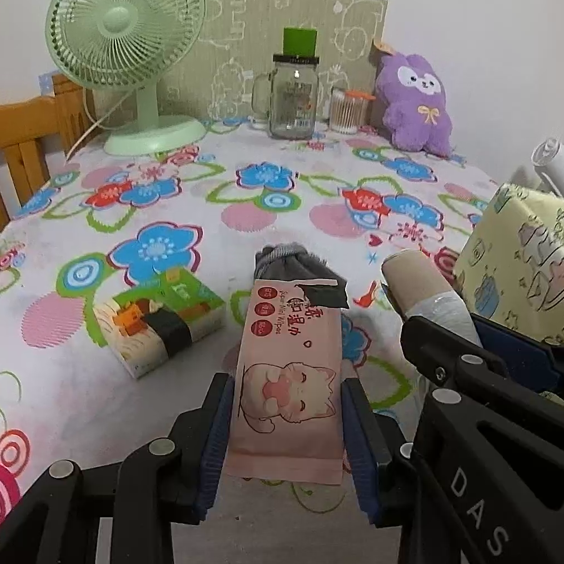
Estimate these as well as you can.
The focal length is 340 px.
Would someone be mistaken to describe the pink tissue pack as bigger than the purple plush toy?
A) no
B) yes
B

Which would a lidar pulse from the camera bounce back from later: the pink tissue pack or the purple plush toy?
A) the pink tissue pack
B) the purple plush toy
B

If I push the green desk fan from its left side, will it move toward the centre or away from the centre of the photo?
A) away from the centre
B) toward the centre
B

If the green desk fan and the purple plush toy were packed into a tray keeping their left-to-right order from the photo, which end would the purple plush toy go in, left or right?
A) left
B) right
B

Pulled directly away from the camera, would the green desk fan lead the way ahead of the pink tissue pack?
A) yes
B) no
A

Does a tool sliding straight from the purple plush toy to the pink tissue pack move toward the image's right edge?
A) no
B) yes
A

